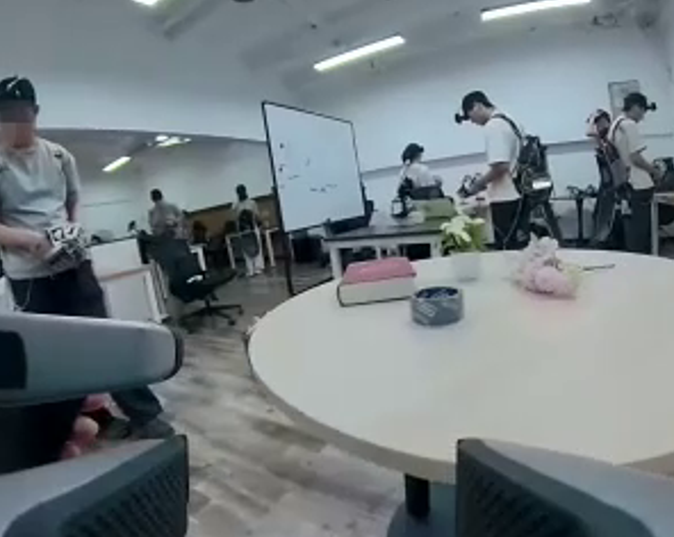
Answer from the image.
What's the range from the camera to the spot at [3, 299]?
Roughly 2082 millimetres.

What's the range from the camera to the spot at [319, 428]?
Roughly 344 millimetres.

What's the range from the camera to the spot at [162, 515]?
Roughly 70 millimetres.

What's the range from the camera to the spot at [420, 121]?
Roughly 5097 millimetres.

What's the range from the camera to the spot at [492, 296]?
Roughly 669 millimetres.

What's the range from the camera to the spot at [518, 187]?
Roughly 2227 millimetres.

